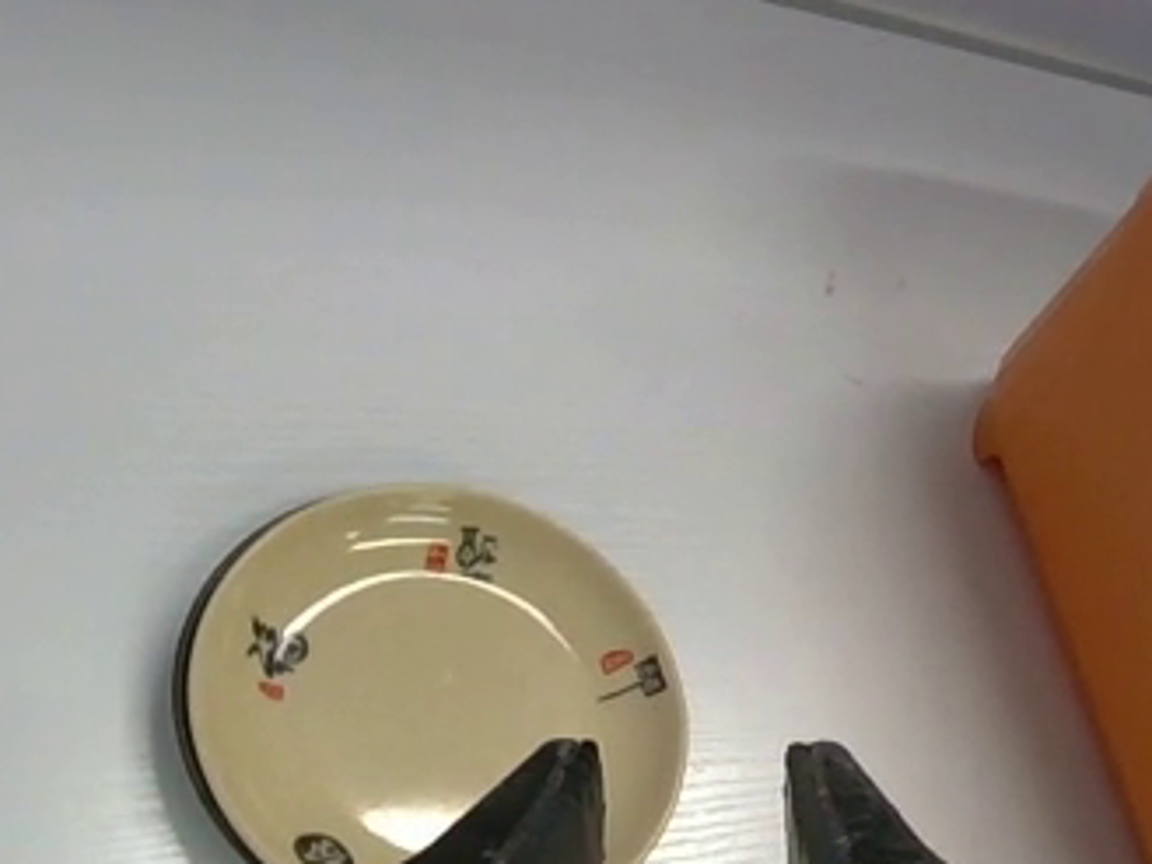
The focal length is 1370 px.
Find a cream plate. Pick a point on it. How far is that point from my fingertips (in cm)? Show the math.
Where the fingertips would meet: pixel (687, 764), depth ≈ 14.9 cm
Cream plate: pixel (393, 645), depth ≈ 41.0 cm
Forward = object depth - fingertip depth = 41.0 - 14.9 = 26.1 cm
Right of the fingertips ≈ -9.8 cm
Down from the fingertips ≈ -0.7 cm
Distance = √(forward² + right² + down²) = √(26.1² + (-9.8)² + (-0.7)²) = 27.9 cm
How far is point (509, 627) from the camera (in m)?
0.431
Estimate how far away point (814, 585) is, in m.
0.512
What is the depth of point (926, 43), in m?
0.750
